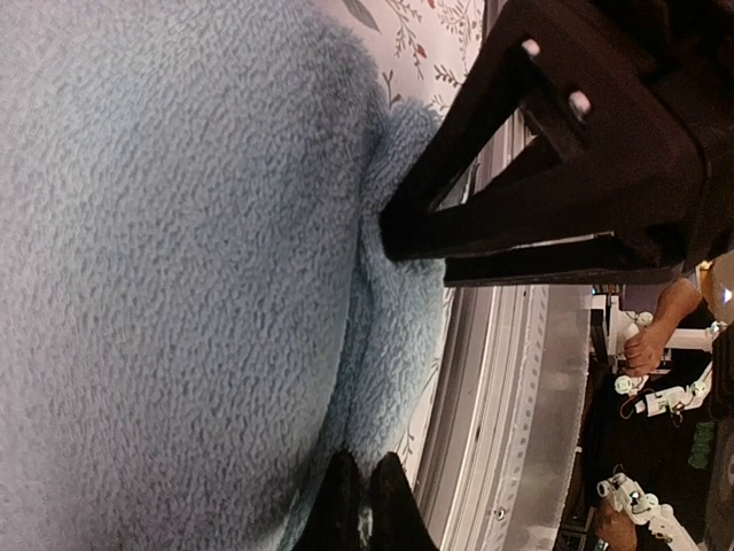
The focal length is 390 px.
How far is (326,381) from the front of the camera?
0.297ft

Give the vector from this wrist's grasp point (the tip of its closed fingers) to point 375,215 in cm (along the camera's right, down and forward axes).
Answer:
(0.3, -6.6, 0.9)

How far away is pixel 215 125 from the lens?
0.07m

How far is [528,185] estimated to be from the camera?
0.255 feet

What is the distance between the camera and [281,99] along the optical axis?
8.2 cm

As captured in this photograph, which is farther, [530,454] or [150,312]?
[530,454]

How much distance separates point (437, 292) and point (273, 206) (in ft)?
0.18

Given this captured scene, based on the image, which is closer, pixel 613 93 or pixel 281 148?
pixel 613 93

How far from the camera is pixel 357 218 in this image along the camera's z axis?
0.10 meters

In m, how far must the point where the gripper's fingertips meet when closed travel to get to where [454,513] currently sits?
0.12

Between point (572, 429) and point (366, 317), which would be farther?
point (572, 429)

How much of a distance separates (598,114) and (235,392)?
91mm

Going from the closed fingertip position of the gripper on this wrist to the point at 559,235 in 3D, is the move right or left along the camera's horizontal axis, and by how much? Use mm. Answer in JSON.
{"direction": "right", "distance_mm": 41}

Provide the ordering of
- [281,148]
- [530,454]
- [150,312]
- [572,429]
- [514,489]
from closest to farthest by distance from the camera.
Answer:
[150,312], [281,148], [514,489], [530,454], [572,429]

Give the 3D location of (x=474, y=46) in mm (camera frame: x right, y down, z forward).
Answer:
(71, -142, 215)

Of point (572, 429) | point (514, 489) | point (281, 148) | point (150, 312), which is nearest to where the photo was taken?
point (150, 312)

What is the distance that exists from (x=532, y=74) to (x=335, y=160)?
5.5 centimetres

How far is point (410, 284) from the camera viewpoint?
10.5cm

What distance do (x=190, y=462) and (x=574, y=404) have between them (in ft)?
1.81

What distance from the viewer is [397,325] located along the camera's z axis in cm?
9.9

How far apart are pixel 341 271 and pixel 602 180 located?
0.203ft

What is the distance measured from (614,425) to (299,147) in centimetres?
96.0

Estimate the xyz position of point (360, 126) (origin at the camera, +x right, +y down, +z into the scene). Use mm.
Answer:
(-1, -40, 104)

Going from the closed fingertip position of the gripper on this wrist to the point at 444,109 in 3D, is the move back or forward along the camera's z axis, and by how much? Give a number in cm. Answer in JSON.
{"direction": "forward", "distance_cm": 7.9}

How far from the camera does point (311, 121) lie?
0.09 meters

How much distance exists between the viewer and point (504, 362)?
0.739 feet

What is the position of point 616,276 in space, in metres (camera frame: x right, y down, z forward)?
(0.066, 0.002, 0.088)
